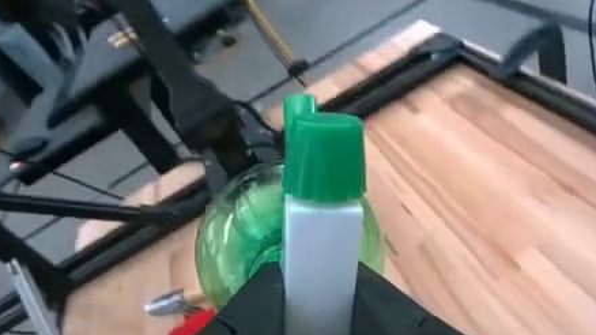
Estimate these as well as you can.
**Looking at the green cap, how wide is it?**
About 1.5 centimeters.

